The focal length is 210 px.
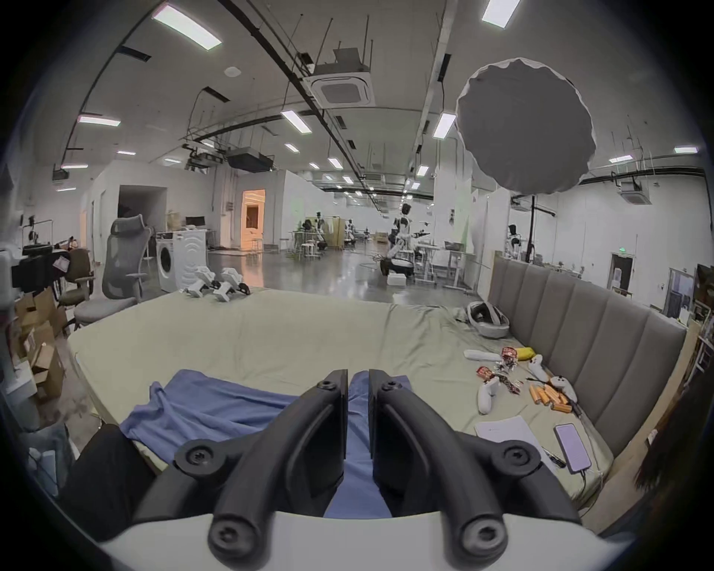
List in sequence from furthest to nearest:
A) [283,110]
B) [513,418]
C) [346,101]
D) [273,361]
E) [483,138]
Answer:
[283,110] > [346,101] > [483,138] > [273,361] > [513,418]

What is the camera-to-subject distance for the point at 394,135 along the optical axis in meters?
6.23

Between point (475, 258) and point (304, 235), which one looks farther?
point (304, 235)

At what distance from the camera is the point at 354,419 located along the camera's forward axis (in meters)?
0.41

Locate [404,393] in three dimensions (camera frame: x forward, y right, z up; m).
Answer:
(0.081, 0.020, -0.046)

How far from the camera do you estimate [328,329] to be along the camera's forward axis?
2.734 feet

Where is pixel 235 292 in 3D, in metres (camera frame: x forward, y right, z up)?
(1.164, -0.747, -0.041)

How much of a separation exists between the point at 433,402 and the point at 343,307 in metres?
0.71

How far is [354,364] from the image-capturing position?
0.62m

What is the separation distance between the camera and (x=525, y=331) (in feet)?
2.33

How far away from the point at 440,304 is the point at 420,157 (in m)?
5.79

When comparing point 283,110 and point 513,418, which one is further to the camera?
point 283,110

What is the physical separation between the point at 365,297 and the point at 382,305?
6.016 feet

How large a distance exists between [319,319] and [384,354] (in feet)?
1.20

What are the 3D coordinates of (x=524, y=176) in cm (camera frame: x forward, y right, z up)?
(84.9, 96.0, 63.0)

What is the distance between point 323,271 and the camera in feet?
14.44

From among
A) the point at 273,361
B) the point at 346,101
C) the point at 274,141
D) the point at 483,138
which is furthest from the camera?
the point at 274,141

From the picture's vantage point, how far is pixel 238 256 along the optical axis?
5.58 meters

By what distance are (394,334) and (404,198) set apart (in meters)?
6.97

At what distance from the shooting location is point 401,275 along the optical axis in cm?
370.8

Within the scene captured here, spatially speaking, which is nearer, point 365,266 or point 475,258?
point 475,258

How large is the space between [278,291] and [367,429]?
105.9 cm

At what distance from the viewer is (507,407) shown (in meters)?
0.41
